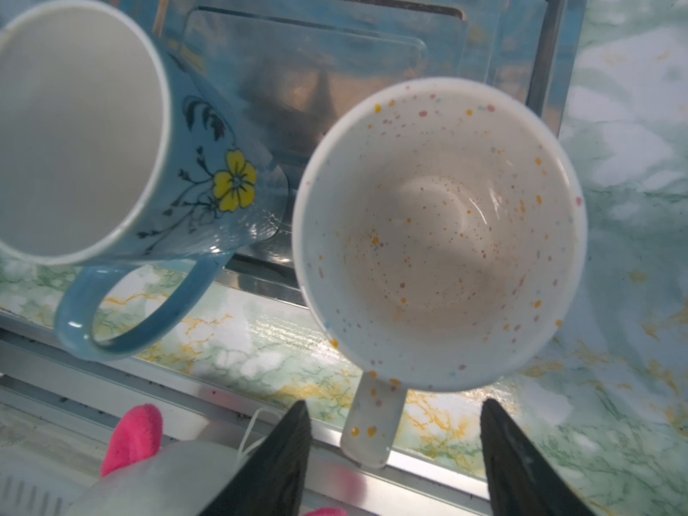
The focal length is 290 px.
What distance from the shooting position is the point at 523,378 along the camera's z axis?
0.522 feet

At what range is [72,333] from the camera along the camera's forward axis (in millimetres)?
126

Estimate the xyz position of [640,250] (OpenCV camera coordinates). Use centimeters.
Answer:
(17.2, -0.4, 14.0)

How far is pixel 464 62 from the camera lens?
0.556 ft

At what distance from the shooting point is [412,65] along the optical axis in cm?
17.9

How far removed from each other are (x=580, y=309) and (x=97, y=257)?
221mm

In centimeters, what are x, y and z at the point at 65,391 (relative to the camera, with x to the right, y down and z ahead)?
(-19.6, 8.9, 25.0)

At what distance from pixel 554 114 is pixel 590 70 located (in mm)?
37

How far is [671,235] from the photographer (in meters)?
0.136

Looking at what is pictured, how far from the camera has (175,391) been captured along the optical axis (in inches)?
9.10

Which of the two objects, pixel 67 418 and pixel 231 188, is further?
pixel 67 418

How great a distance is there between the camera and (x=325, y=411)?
0.194 metres

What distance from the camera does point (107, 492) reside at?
160 mm

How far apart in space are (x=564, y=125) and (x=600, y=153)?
0.026 m

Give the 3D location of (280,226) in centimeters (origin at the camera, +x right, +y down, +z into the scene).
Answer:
(-4.0, -2.0, 20.4)

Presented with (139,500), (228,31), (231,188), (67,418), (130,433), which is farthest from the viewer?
(67,418)

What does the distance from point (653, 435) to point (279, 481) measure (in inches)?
8.07

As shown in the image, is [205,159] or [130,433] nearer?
[205,159]

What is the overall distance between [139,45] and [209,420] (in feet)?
0.668

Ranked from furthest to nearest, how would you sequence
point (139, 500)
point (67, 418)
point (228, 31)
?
point (67, 418) > point (228, 31) > point (139, 500)

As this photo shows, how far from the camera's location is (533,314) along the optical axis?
0.084 metres

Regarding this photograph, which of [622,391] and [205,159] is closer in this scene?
[205,159]

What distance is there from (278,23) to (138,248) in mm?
180
